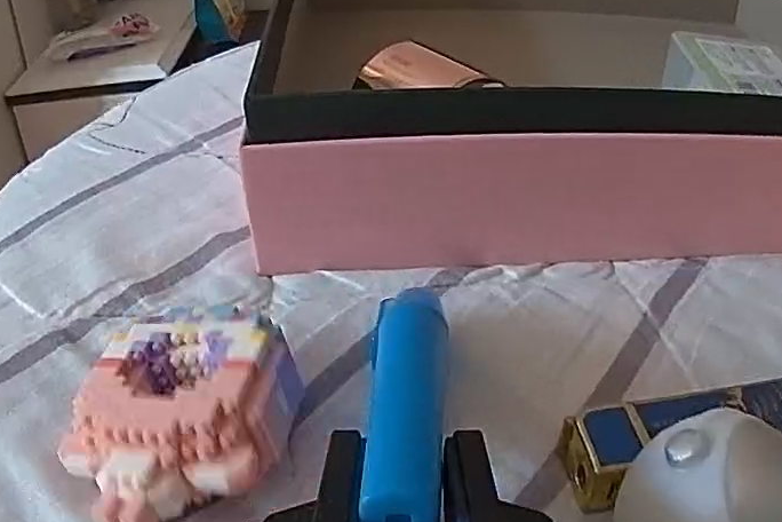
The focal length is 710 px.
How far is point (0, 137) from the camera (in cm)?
102.1
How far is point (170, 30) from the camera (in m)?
1.125
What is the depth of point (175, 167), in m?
0.263
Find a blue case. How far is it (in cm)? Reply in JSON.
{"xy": [399, 487], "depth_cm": 10.3}
